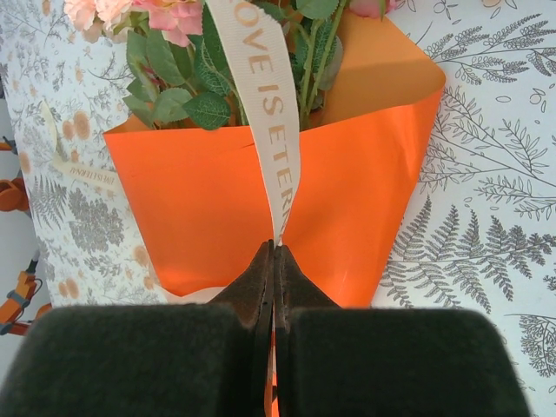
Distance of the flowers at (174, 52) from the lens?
Approx. 27.2 centimeters
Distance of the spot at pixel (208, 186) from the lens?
Approx. 30.6 centimeters
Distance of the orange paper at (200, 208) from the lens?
Approx. 31.9 centimeters
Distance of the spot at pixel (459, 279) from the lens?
Approx. 25.3 centimeters
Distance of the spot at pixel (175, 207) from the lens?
Approx. 33.7 centimeters
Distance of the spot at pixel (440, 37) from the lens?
Approx. 22.6 centimeters
